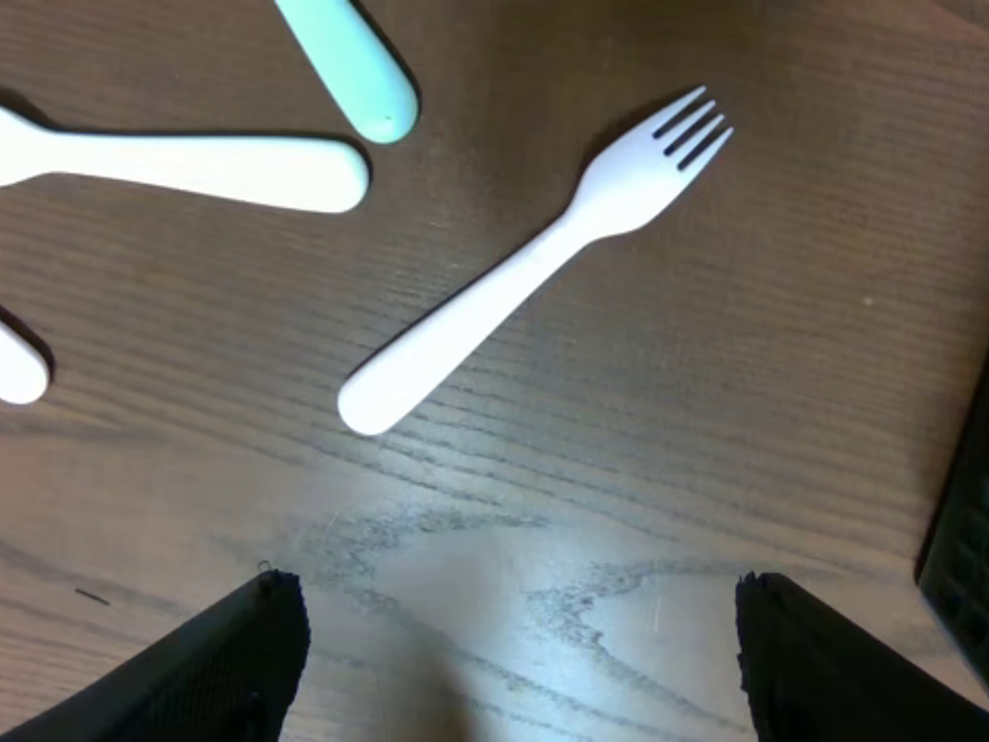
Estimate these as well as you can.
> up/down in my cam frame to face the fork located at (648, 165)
Up
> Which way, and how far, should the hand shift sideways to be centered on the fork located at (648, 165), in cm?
4.2 cm right
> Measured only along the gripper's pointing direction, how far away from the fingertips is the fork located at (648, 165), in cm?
14.3 cm
